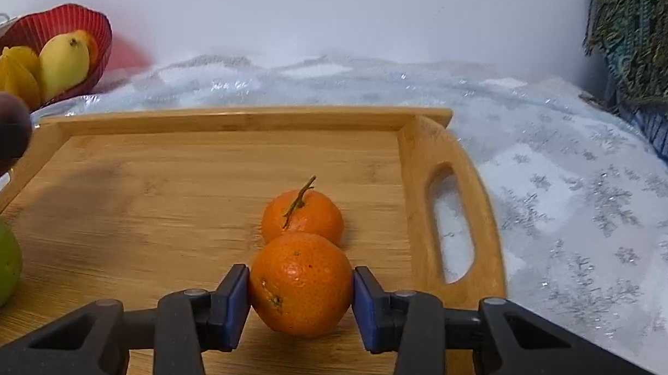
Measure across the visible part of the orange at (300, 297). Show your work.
Physical size ~ 3.4 cm
Endpoints: (300, 232), (300, 335)
Size in pixels = 335 - 232 = 103 px
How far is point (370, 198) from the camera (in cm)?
24.2
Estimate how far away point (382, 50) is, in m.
0.573
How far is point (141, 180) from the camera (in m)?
0.275
